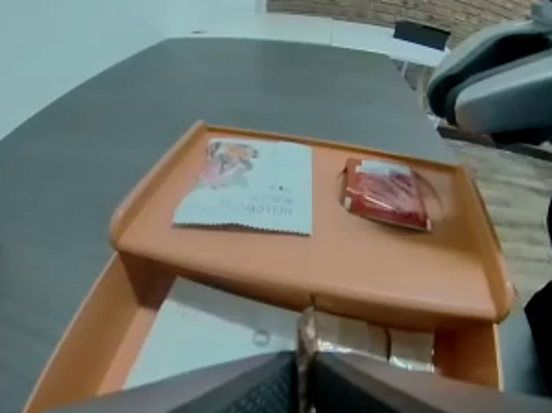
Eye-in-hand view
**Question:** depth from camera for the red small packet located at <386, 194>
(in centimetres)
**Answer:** In camera coordinates, the red small packet located at <386, 194> has a depth of 18.7 cm.

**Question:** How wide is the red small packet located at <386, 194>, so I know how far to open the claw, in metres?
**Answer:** Measured across, the red small packet located at <386, 194> comes to 0.057 m.

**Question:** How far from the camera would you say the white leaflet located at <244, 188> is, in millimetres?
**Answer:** The white leaflet located at <244, 188> appears at a camera distance of 178 mm.

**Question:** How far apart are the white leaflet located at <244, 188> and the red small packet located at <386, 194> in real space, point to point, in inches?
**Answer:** Measured in 3D, the distance from the white leaflet located at <244, 188> to the red small packet located at <386, 194> is 3.8 in.

